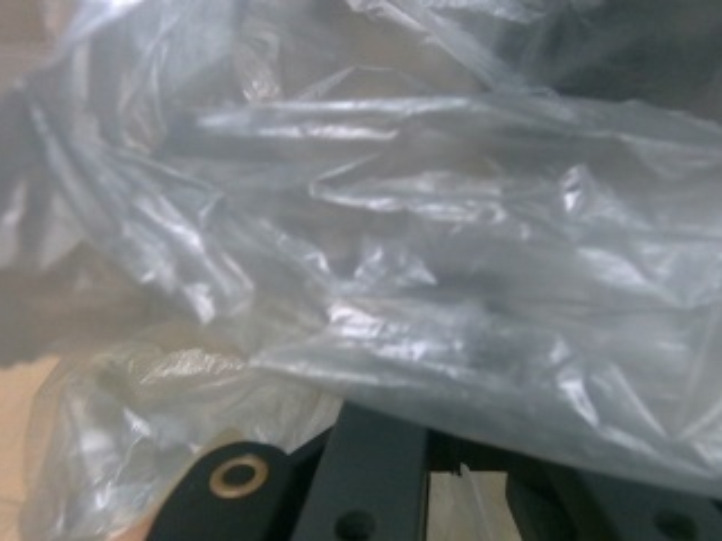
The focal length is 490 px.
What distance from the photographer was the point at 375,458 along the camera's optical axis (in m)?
0.056

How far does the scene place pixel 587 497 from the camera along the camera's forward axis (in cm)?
4.9

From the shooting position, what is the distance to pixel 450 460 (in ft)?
0.251

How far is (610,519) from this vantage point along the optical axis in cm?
4.5

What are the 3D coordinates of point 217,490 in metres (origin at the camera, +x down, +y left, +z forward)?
(0.024, 0.016, 0.055)

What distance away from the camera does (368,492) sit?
5.1 centimetres

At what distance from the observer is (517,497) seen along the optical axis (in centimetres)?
6.7

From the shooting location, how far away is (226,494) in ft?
0.179

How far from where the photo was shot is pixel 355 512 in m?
0.049

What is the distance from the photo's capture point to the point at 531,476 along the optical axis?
0.065m
